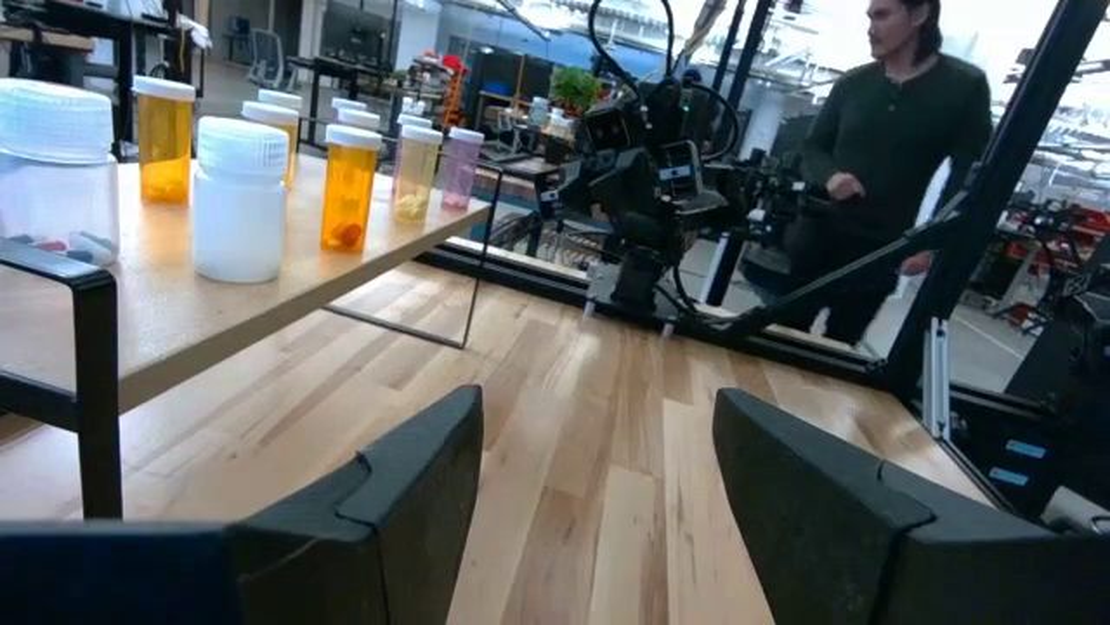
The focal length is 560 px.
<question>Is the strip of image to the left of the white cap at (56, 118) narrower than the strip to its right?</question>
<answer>yes</answer>
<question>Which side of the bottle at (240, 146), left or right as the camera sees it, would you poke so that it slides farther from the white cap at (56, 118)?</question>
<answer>left</answer>
